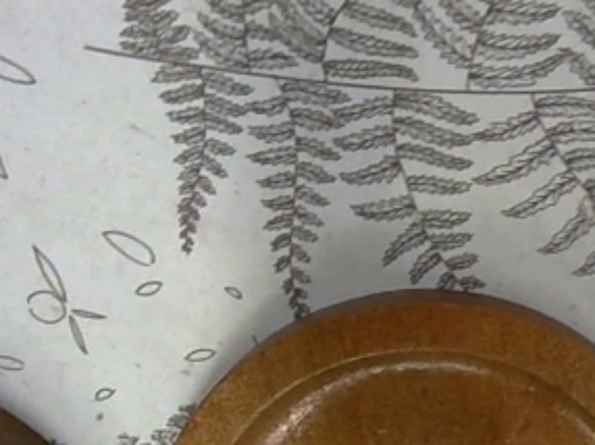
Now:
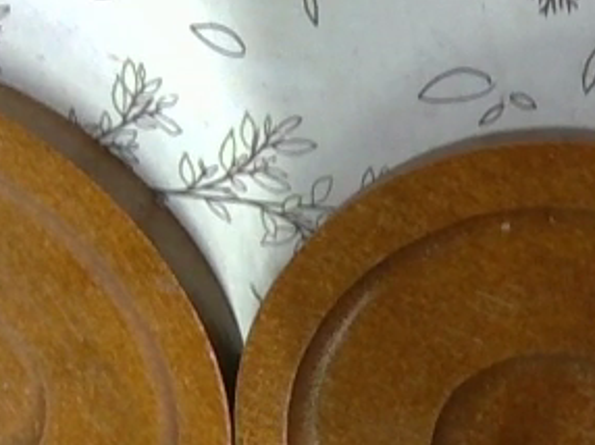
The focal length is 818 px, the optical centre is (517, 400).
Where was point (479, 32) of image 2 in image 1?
out of view
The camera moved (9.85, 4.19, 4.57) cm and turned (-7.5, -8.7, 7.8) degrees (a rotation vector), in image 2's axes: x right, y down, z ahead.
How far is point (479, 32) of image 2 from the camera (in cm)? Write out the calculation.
In image 1: out of view, so can't triangulate
Depth: about 11.9 cm
